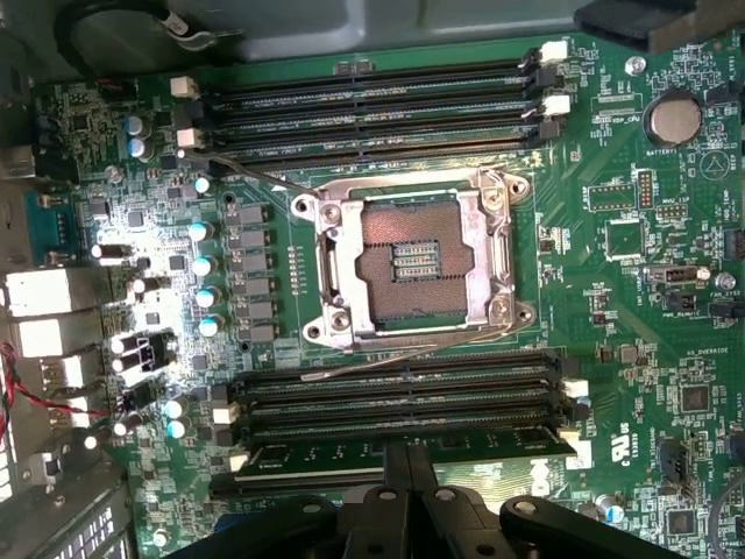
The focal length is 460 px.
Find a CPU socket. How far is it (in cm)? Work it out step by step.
Pixel: (414, 245)
Endpoints: (318, 266), (512, 251)
Span in pixels = √((512 - 318)² + (266 - 251)²) = 195 px
Actual span ≈ 8.3 cm
Distance = focal length × actual span / span in pixels = 460 × 8.3 / 195 = 19.6 cm
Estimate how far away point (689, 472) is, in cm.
20.4
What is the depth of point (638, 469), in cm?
20.7
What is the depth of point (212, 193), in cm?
20.3
